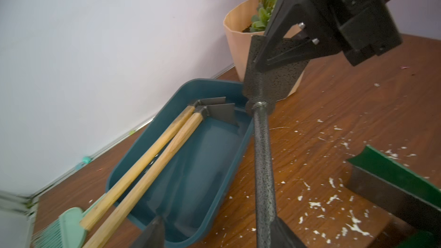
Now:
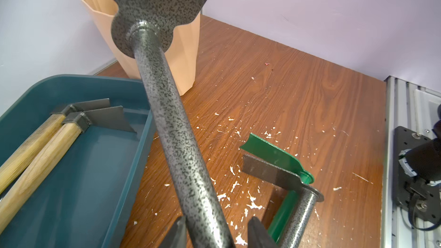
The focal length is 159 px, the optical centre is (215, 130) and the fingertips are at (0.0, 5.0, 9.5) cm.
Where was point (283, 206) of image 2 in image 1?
[405, 245]
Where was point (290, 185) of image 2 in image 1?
[423, 222]
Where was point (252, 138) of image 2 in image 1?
[367, 153]
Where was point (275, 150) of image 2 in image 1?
[402, 173]
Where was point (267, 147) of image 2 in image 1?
[389, 166]
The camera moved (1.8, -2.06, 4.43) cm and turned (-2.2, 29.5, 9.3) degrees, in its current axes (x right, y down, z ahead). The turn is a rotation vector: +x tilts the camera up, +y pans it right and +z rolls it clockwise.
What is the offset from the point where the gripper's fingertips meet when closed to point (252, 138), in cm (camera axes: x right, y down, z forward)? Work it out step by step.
Match in image 1: (367, 153)
Lens distortion: small
With the camera's turn undone = (367, 153) rotated by (2.2, -29.5, -9.3) degrees = (256, 129)
Disparity in y = 129 - 138 = -9 px, too small to triangulate
Depth by eye ≈ 27.3 cm
Right of the camera = (x - centre x) × depth / focal length = (252 - 215) × 27.3 / 159 = 6.4 cm
Down from the camera = (y - centre y) × depth / focal length = (138 - 130) × 27.3 / 159 = 1.4 cm
From the fingertips = (right, down, depth) - fingertips = (6.4, 1.4, 27.3) - (0.0, 5.0, 9.5) = (6.4, -3.6, 17.8) cm
Would closing now pinch that exact spot? no
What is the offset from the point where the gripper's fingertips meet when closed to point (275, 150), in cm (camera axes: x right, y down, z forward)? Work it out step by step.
Match in image 1: (402, 173)
Lens distortion: small, but non-square pixels can throw off triangulation
Depth by eye ≈ 26.9 cm
Right of the camera = (x - centre x) × depth / focal length = (275 - 215) × 26.9 / 159 = 10.2 cm
Down from the camera = (y - centre y) × depth / focal length = (150 - 130) × 26.9 / 159 = 3.4 cm
From the fingertips = (right, down, depth) - fingertips = (10.2, 3.4, 26.9) - (0.0, 5.0, 9.5) = (10.2, -1.6, 17.4) cm
Would closing now pinch that exact spot? no
